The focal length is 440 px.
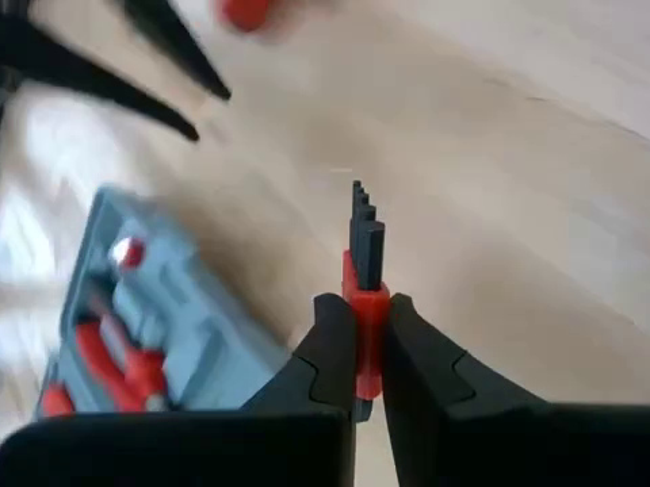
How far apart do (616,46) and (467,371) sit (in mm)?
117

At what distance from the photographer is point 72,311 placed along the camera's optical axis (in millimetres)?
303

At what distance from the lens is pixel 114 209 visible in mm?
279

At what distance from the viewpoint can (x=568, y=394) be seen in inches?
5.24

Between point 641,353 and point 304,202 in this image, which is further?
point 304,202

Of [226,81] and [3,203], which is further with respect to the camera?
[3,203]

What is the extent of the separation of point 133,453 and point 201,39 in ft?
0.882

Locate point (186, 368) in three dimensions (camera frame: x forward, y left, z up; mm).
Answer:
(226, 71, -64)

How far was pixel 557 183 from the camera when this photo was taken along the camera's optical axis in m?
0.137

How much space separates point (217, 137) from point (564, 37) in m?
0.174

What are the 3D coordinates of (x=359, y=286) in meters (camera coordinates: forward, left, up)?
(0.104, -0.008, -0.010)

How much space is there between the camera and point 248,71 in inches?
9.10

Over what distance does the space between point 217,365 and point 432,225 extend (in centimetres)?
13.2

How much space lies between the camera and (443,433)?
2.40 inches

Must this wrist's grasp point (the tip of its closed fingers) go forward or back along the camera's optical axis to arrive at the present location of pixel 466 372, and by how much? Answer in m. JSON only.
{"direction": "back", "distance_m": 0.041}

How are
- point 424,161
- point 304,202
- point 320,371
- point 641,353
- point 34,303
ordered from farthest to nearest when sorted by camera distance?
point 34,303, point 304,202, point 424,161, point 641,353, point 320,371

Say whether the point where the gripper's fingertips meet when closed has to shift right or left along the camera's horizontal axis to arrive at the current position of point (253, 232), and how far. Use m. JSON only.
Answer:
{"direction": "left", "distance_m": 0.047}

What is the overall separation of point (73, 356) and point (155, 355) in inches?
3.28

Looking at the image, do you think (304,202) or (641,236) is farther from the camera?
(304,202)

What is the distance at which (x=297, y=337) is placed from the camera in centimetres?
20.4

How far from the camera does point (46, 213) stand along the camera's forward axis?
1.320 ft

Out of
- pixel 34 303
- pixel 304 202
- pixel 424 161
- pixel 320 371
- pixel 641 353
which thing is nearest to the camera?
pixel 320 371

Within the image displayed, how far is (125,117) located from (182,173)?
3.45 inches

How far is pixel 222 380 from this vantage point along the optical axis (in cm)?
22.2

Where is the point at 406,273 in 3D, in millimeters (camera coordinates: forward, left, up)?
(169, -31, -12)

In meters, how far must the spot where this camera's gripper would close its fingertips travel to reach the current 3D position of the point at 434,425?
0.045

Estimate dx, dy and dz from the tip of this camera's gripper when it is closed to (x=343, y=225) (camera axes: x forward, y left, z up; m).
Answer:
(0.080, 0.003, 0.027)
